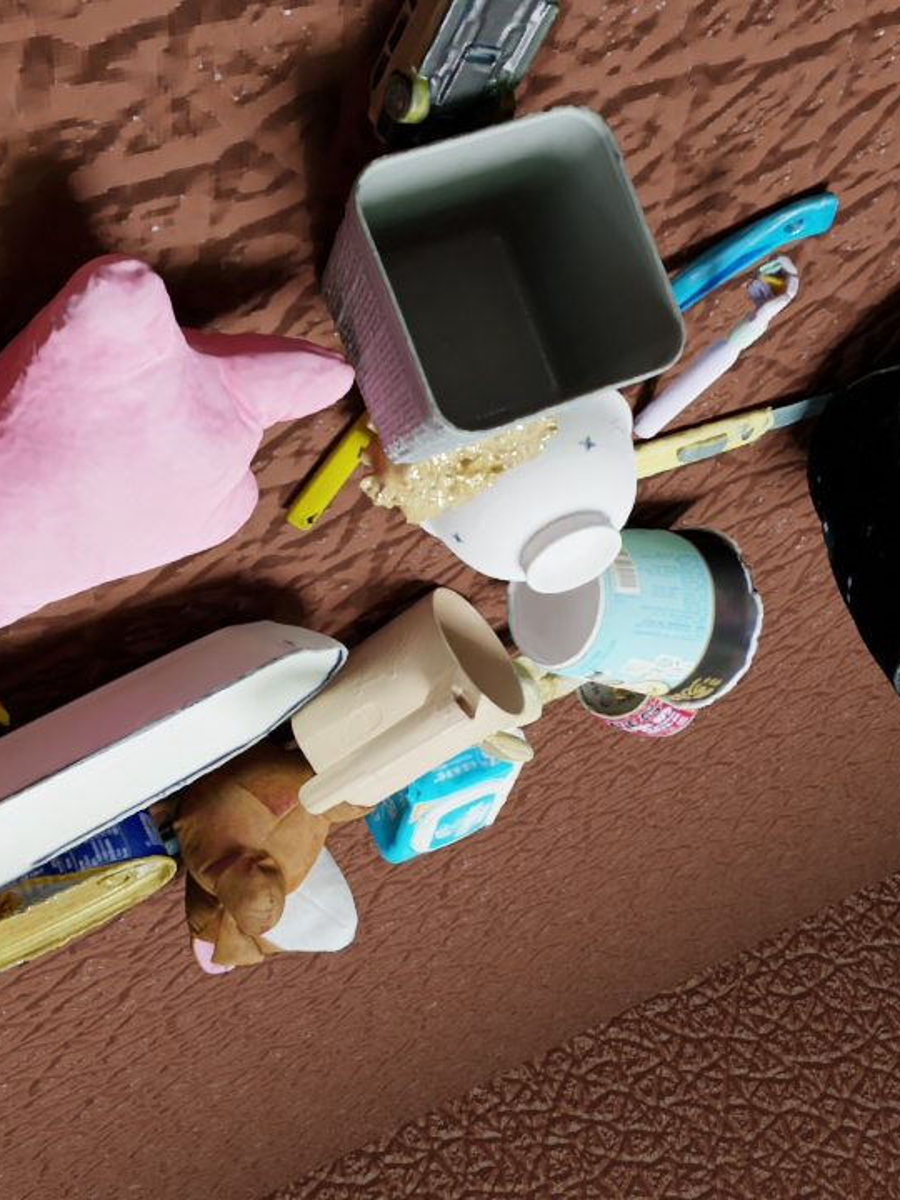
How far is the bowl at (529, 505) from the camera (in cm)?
74.0
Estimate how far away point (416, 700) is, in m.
0.79
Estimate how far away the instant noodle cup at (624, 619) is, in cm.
87.9
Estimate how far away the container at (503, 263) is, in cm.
52.9
